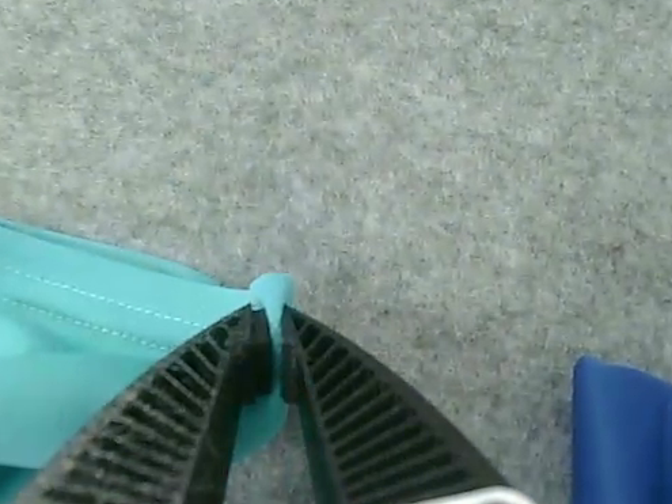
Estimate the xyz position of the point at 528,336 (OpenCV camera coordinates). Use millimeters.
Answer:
(50, 22, 164)

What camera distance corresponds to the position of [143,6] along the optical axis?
0.596 feet

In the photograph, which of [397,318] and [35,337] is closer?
[35,337]

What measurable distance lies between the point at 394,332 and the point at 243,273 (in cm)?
4.2

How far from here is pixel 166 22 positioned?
7.12 inches

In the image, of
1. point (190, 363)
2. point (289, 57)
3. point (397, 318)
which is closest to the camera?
point (190, 363)

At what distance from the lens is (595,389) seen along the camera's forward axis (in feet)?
0.47

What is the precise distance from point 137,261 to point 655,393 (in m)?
0.12

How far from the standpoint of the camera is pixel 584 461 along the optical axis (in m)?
0.14

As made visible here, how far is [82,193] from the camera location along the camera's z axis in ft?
0.53

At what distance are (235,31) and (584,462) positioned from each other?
14.7cm

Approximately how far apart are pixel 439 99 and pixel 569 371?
0.276 ft

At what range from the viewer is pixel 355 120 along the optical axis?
0.18 m

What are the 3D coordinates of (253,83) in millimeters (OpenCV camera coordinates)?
(-24, -49, 178)

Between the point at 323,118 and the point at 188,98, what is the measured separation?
3.9 centimetres

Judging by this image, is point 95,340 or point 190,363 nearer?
point 190,363

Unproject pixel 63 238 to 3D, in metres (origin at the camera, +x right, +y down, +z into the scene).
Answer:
(-0.068, -0.003, 0.152)

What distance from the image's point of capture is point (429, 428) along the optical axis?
0.10 metres

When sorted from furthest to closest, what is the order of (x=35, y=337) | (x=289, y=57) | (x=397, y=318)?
(x=289, y=57)
(x=397, y=318)
(x=35, y=337)

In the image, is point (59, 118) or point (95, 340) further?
point (59, 118)

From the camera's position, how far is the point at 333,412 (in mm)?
101

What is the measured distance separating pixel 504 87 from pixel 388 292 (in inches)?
2.95

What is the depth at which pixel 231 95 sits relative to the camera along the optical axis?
0.18 m
